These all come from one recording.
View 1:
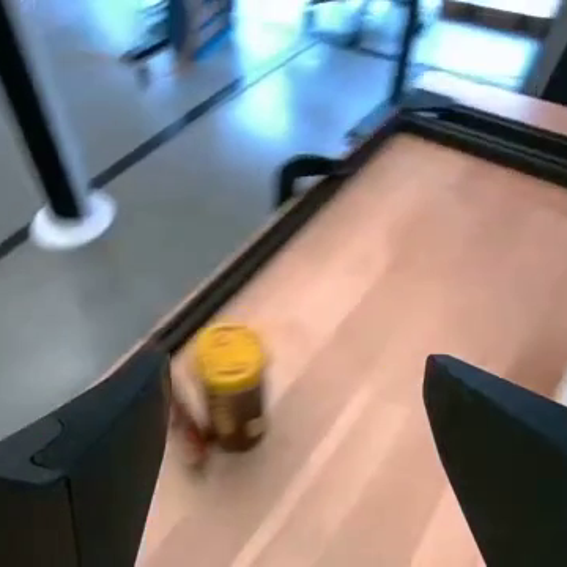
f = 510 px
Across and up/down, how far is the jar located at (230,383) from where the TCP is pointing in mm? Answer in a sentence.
I'd say 16 millimetres to the left and 107 millimetres down.
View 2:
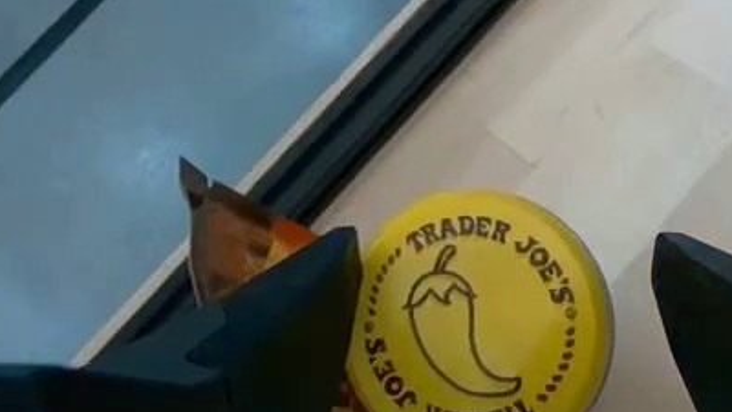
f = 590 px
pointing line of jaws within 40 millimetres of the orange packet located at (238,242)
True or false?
False.
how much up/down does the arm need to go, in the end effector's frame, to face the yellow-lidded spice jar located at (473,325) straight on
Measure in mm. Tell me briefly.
Just 6 millimetres down.
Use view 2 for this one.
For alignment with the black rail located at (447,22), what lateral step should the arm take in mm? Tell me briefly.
About 5 millimetres to the left.
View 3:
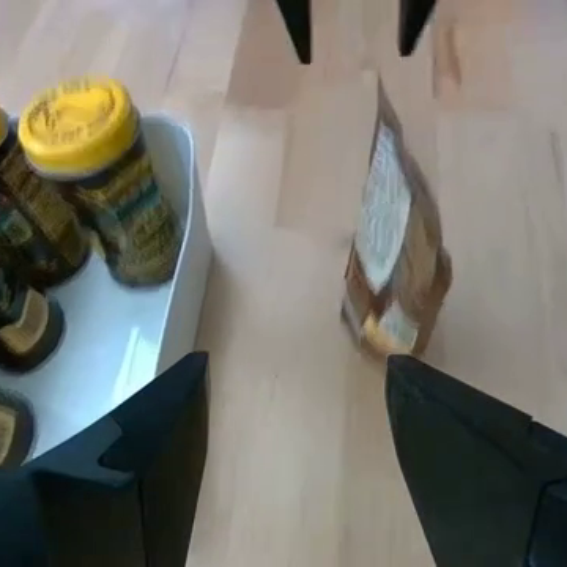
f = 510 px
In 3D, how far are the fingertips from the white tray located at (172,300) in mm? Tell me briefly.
Approximately 121 millimetres.
